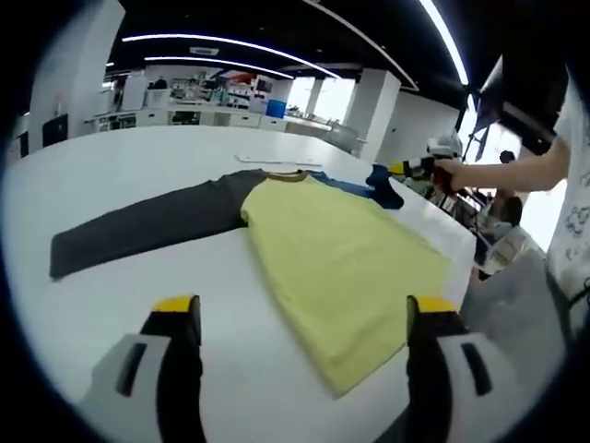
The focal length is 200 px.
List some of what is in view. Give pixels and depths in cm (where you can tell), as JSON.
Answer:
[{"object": "thin pale strip", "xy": [266, 159], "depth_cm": 56.9}, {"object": "white table", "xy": [138, 278]}]

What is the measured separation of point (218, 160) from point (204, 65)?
6.53 metres

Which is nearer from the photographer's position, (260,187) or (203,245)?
(203,245)

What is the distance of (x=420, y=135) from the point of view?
3922mm

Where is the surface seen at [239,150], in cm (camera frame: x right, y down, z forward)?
(-20.4, -21.2, 58.0)

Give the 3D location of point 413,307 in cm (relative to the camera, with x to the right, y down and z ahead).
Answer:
(6.2, 5.1, 8.7)

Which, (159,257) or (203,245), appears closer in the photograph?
(159,257)

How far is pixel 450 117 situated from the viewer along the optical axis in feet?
10.52

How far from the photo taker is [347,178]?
0.62 m

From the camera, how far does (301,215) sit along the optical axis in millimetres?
332

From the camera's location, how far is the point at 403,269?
0.28 metres

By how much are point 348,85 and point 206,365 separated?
635.1 centimetres

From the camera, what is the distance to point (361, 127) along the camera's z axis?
4025 mm

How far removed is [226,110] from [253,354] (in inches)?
108.86

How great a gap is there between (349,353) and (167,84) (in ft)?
22.72

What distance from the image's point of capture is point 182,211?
248mm

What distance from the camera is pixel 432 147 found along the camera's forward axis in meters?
0.39

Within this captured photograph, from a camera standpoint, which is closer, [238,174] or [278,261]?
[278,261]
